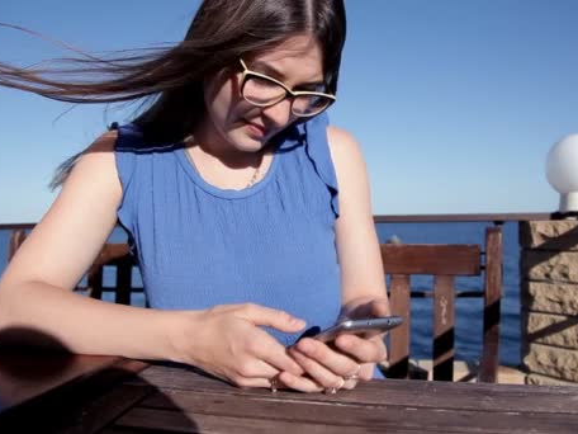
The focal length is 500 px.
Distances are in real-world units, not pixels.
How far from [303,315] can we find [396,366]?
1021 millimetres

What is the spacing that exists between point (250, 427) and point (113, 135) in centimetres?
105

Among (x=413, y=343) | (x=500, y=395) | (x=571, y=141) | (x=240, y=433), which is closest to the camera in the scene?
(x=240, y=433)

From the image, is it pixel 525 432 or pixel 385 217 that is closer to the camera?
pixel 525 432

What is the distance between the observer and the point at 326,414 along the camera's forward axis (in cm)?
84

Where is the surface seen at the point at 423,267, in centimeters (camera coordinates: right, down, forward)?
(59, 22, 219)

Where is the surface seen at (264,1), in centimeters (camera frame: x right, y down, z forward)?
(-6, -55, 128)

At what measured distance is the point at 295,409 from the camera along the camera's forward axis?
0.86 m

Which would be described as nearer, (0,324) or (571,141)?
(0,324)

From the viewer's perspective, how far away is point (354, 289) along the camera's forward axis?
1.50m

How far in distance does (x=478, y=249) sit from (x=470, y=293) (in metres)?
0.69

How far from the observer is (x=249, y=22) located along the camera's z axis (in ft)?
4.15

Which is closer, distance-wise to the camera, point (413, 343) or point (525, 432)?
point (525, 432)

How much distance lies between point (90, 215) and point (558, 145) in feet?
12.6

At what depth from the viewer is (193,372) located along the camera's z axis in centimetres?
106

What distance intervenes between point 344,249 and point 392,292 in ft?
2.52

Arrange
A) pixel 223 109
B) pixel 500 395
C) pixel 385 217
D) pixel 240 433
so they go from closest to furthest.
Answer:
pixel 240 433, pixel 500 395, pixel 223 109, pixel 385 217

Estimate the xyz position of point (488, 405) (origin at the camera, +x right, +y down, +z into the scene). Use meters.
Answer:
(0.35, 0.33, 0.87)

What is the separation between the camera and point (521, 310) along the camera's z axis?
3.60 meters

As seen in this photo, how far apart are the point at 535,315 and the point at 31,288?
10.9 ft

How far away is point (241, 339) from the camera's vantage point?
911 millimetres

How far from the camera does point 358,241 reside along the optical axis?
1.57 metres

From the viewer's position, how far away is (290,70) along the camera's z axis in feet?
4.42
